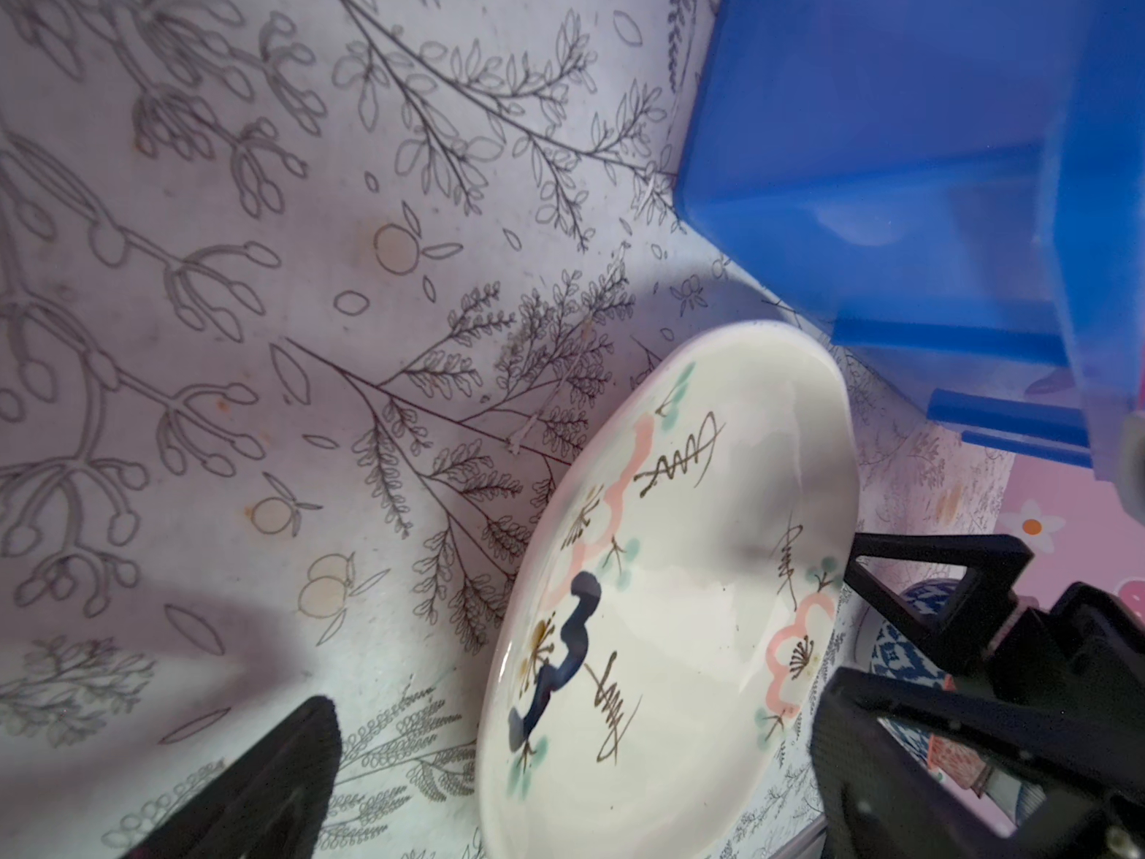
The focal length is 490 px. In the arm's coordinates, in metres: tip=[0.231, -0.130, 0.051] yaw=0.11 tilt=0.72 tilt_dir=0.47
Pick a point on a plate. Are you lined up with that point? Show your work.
Plate: at (679, 581)
Going straight down, the gripper lands at: (505, 659)
Offset right in the picture ≈ 0.082 m
Offset up in the picture ≈ -0.015 m, ignoring height (the point only appears above the landing spot because of the viewpoint)
Picture right, in the arm's axes = (cos(yaw), sin(yaw)) = (cos(0.11), sin(0.11)) = (0.994, 0.110)
Picture up, in the arm's axes = (-sin(yaw), cos(yaw)) = (-0.110, 0.994)
Move = offset right × picture right + offset up × picture up = 0.082 × (0.994, 0.110) + (-0.015) × (-0.110, 0.994) = (0.083, -0.006) m
Target = tip + move = (0.231, -0.130) + (0.083, -0.006) = (0.314, -0.136) m
Length of the move = √(0.083² + (-0.006)²) = 0.083 m
Lined up (within 0.02 m)? 0.083 ≥ 0.02, so no
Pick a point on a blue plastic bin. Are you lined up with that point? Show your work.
Blue plastic bin: at (951, 161)
Going straight down, the gripper lands at: (505, 659)
Offset right in the picture ≈ 0.060 m
Offset up in the picture ≈ 0.097 m
Picture right, in the arm's axes = (cos(yaw), sin(yaw)) = (cos(0.11), sin(0.11)) = (0.994, 0.110)
Picture up, in the arm's axes = (-sin(yaw), cos(yaw)) = (-0.110, 0.994)
Move = offset right × picture right + offset up × picture up = 0.060 × (0.994, 0.110) + 0.097 × (-0.110, 0.994) = (0.049, 0.103) m
Target = tip + move = (0.231, -0.130) + (0.049, 0.103) = (0.280, -0.027) m
Length of the move = √(0.049² + 0.103²) = 0.114 m
Lined up (within 0.02 m)? 0.114 ≥ 0.02, so no
